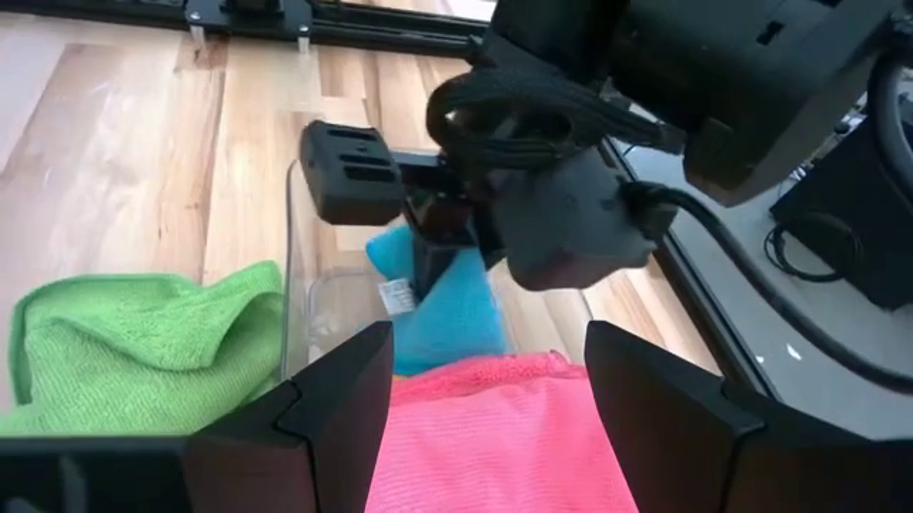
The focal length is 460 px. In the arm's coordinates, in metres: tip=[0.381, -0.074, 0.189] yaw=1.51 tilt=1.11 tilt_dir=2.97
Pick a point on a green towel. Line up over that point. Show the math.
Green towel: at (144, 351)
Going straight down, the gripper lands at: (422, 472)
Offset right in the image ≈ -0.142 m
Offset up in the image ≈ 0.063 m
Image right, in the arm's axes = (cos(yaw), sin(yaw)) = (cos(1.51), sin(1.51)) = (0.061, 0.998)
Image up, in the arm's axes = (-sin(yaw), cos(yaw)) = (-0.998, 0.061)
Move = offset right × image right + offset up × image up = -0.142 × (0.061, 0.998) + 0.063 × (-0.998, 0.061) = (-0.072, -0.138) m
Target = tip + move = (0.381, -0.074) + (-0.072, -0.138) = (0.309, -0.212) m
Distance to move = √((-0.072)² + (-0.138)²) = 0.156 m
Lined up before the move (within 0.02 m)? 0.156 ≥ 0.02, so no
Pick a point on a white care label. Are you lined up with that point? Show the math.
White care label: at (397, 297)
Going straight down, the gripper lands at: (422, 472)
Offset right in the image ≈ -0.015 m
Offset up in the image ≈ 0.106 m
Image right, in the arm's axes = (cos(yaw), sin(yaw)) = (cos(1.51), sin(1.51)) = (0.061, 0.998)
Image up, in the arm's axes = (-sin(yaw), cos(yaw)) = (-0.998, 0.061)
Move = offset right × image right + offset up × image up = -0.015 × (0.061, 0.998) + 0.106 × (-0.998, 0.061) = (-0.107, -0.009) m
Target = tip + move = (0.381, -0.074) + (-0.107, -0.009) = (0.274, -0.083) m
Distance to move = √((-0.107)² + (-0.009)²) = 0.107 m
Lined up (within 0.02 m)? 0.107 ≥ 0.02, so no
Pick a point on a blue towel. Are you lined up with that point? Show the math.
Blue towel: at (445, 341)
Going straight down, the gripper lands at: (422, 472)
Offset right in the image ≈ 0.014 m
Offset up in the image ≈ 0.081 m
Image right, in the arm's axes = (cos(yaw), sin(yaw)) = (cos(1.51), sin(1.51)) = (0.061, 0.998)
Image up, in the arm's axes = (-sin(yaw), cos(yaw)) = (-0.998, 0.061)
Move = offset right × image right + offset up × image up = 0.014 × (0.061, 0.998) + 0.081 × (-0.998, 0.061) = (-0.080, 0.019) m
Target = tip + move = (0.381, -0.074) + (-0.080, 0.019) = (0.301, -0.055) m
Distance to move = √((-0.080)² + 0.019²) = 0.082 m
Lined up (within 0.02 m)? 0.082 ≥ 0.02, so no
